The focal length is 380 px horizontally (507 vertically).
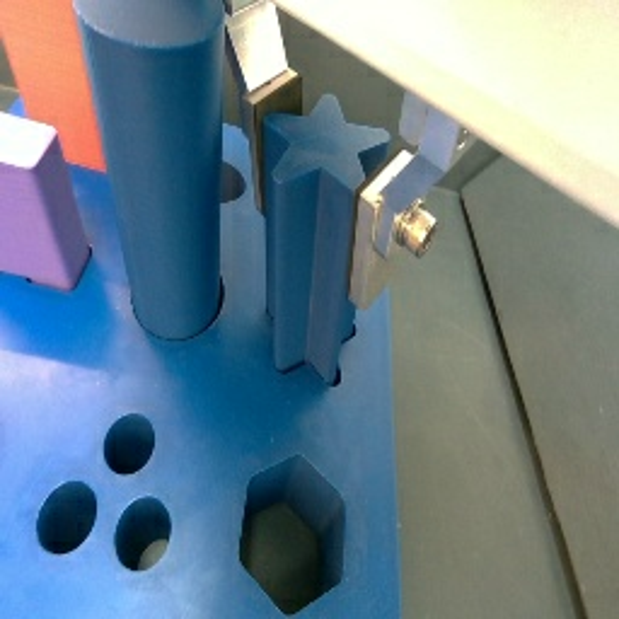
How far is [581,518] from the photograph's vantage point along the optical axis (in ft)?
0.685

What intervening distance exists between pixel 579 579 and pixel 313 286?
0.193 m

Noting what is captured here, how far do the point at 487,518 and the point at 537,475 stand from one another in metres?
0.047

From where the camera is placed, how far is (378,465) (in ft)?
0.533

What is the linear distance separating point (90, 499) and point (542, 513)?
24.0cm

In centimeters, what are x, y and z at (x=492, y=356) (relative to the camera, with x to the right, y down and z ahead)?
(13.7, 2.6, 27.2)

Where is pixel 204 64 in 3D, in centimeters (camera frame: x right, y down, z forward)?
(-2.8, -5.3, 10.8)

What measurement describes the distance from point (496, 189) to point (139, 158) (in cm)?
30.5

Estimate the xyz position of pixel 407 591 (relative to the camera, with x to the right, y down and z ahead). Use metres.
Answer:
(0.053, 0.107, 0.189)

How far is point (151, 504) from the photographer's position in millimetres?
142

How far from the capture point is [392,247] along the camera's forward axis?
0.369ft

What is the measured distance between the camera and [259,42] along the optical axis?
4.92 inches

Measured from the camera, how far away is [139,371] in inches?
6.35

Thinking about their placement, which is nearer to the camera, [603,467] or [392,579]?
[392,579]

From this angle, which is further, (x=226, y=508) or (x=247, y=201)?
(x=247, y=201)

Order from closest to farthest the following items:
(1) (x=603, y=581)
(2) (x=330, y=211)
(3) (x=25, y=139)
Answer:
(2) (x=330, y=211) → (3) (x=25, y=139) → (1) (x=603, y=581)

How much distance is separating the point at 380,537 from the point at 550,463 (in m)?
0.144

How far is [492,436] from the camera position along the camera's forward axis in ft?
0.789

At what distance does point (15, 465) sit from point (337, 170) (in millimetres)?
138

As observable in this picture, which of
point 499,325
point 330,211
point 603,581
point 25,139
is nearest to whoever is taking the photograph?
point 330,211

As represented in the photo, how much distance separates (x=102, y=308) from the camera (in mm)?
172

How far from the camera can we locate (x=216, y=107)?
4.82 inches

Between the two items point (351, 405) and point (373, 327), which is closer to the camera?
point (351, 405)
